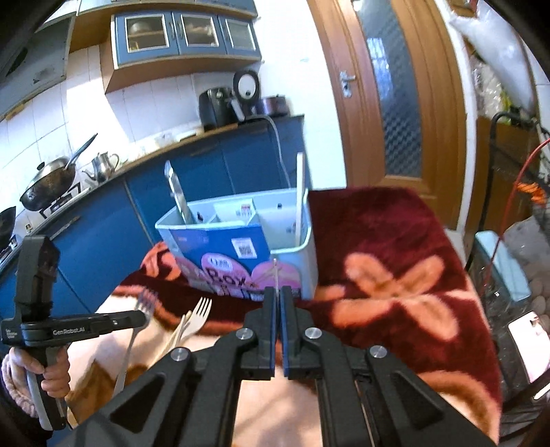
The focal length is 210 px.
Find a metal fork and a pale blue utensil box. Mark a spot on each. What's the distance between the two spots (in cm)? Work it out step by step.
Metal fork: at (147, 308), depth ≈ 20.7 cm
Pale blue utensil box: at (205, 241), depth ≈ 20.7 cm
Gap in the image plane ≈ 11.2 cm
Depth gap = 20.7 - 20.7 = 0.0 cm
Total distance = √(gap in the image plane² + depth gap²) = √(11.2² + 0.0²) = 11.2 cm
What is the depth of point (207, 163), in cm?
84.8
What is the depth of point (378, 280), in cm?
24.2
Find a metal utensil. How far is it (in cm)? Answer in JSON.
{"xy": [171, 176], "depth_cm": 26.4}
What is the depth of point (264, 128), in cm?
108.2
